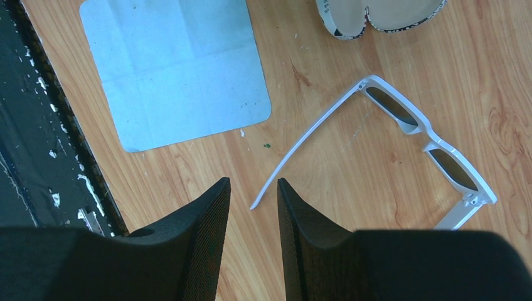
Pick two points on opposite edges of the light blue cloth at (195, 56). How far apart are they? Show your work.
Real size ~ 14.0 cm
Edge pixels: (100, 79), (254, 42)
Apparent size = sqrt((254 - 100)**2 + (79 - 42)**2) = 158 px
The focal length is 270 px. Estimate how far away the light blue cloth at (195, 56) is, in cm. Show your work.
Distance = focal length * real size / apparent size = 270 * 14.0 / 158 = 23.9 cm
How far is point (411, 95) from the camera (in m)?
0.239
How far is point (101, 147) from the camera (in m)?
0.246
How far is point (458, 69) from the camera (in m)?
0.236
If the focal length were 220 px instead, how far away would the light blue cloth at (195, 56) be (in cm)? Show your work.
Distance = focal length * real size / apparent size = 220 * 14.0 / 158 = 19.5 cm
